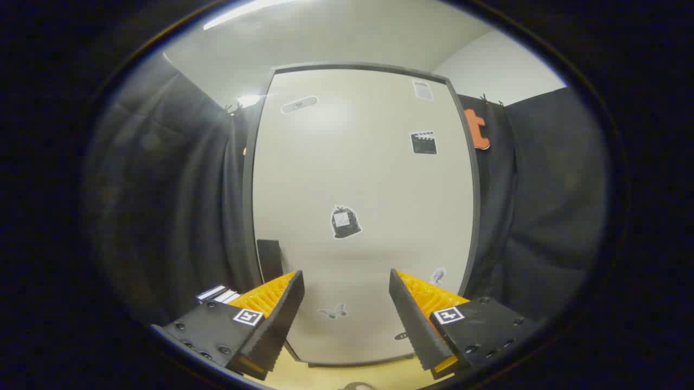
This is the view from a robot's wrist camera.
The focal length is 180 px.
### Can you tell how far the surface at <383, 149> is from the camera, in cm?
Its depth is about 22.9 cm.

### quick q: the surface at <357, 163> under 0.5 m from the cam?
yes

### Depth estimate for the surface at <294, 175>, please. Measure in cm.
Somewhere near 22.0 cm.

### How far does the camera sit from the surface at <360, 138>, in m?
Around 0.227 m.

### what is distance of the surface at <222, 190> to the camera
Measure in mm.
That's 774 mm.

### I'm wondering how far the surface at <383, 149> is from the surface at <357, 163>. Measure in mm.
Looks like 43 mm.

